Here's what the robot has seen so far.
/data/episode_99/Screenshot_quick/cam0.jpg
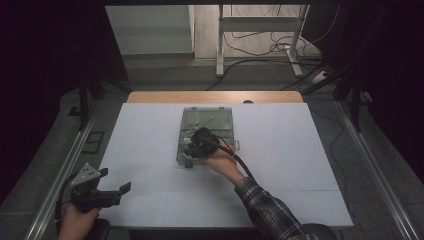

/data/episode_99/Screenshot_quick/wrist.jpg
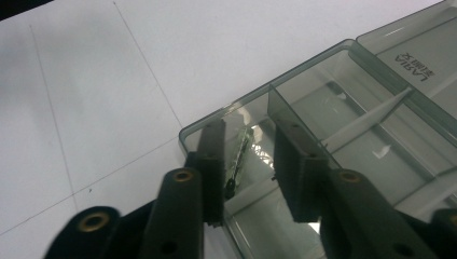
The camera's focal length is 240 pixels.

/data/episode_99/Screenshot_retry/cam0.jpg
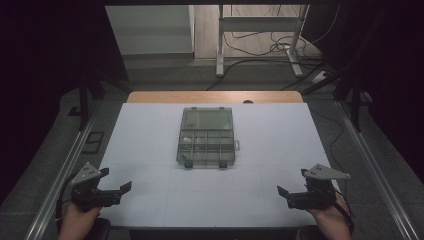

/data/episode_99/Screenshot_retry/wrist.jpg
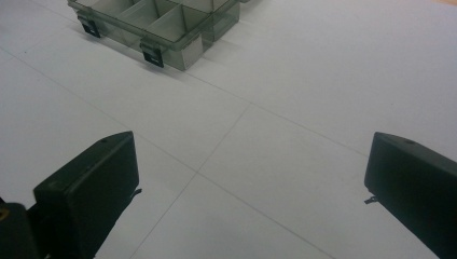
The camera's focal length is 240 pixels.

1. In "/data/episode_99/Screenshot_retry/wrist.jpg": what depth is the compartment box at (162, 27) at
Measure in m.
0.274 metres
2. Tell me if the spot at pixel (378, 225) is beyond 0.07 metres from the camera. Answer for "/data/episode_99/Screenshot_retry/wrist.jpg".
yes
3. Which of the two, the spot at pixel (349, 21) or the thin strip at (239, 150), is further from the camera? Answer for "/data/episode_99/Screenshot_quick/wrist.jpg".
the spot at pixel (349, 21)
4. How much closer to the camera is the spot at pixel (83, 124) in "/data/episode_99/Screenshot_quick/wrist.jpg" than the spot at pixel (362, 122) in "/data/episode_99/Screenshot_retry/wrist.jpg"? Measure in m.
0.034 metres
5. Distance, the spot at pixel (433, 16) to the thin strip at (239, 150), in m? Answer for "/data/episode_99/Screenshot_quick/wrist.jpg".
0.203 metres
